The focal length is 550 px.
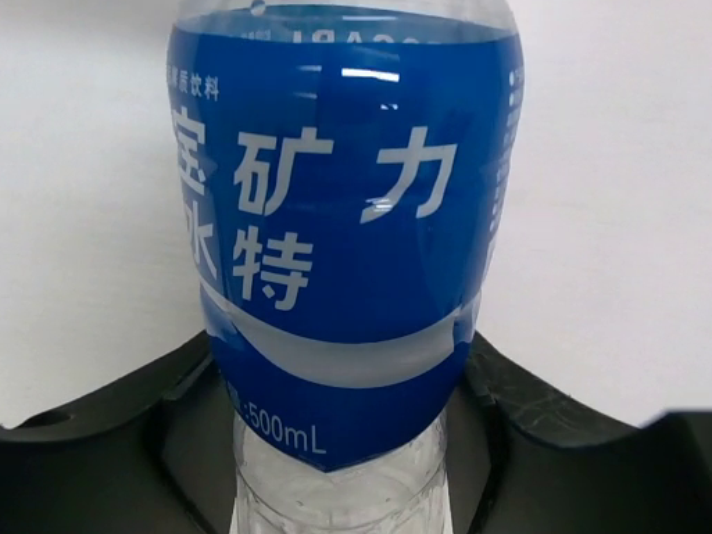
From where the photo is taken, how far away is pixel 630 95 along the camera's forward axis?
23.3 cm

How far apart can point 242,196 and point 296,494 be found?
0.07 m

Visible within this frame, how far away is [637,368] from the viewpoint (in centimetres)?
28.1

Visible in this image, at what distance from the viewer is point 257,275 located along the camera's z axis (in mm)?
83

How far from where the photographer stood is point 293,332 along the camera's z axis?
86mm

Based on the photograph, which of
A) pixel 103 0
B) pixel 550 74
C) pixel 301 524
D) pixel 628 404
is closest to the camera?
pixel 301 524

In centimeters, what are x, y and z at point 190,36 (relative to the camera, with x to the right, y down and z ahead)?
(-2.3, -3.2, 7.6)

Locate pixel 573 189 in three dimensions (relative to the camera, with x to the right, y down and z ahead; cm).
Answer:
(9.8, -3.5, 24.3)

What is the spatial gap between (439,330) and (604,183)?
0.607 ft

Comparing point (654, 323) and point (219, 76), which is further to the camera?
point (654, 323)

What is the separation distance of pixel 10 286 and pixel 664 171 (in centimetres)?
28.7

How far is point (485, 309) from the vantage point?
25.5cm

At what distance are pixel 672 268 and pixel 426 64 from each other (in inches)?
9.51

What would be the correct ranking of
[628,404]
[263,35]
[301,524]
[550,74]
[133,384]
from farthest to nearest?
1. [628,404]
2. [550,74]
3. [301,524]
4. [133,384]
5. [263,35]

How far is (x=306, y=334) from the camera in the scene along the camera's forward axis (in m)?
0.09

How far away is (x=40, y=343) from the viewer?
22.7 cm

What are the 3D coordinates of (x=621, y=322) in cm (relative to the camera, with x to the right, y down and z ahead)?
(13.3, 2.8, 27.0)

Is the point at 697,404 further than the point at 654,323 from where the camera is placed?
Yes

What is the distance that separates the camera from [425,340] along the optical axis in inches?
3.66

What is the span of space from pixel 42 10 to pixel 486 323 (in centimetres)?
21.9

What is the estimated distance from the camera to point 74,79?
0.649 feet

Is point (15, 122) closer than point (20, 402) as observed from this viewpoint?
Yes

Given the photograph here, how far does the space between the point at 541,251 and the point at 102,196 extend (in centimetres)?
19.0
